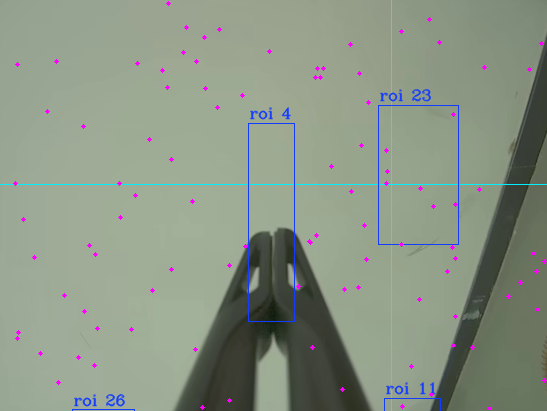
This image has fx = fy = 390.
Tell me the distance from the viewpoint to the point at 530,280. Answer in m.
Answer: 0.668
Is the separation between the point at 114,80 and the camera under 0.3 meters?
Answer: no
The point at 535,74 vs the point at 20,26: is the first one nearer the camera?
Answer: no
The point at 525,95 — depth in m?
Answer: 0.603
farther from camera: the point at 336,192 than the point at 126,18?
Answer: yes
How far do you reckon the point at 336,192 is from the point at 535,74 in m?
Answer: 0.327
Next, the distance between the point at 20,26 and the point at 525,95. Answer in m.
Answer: 0.677
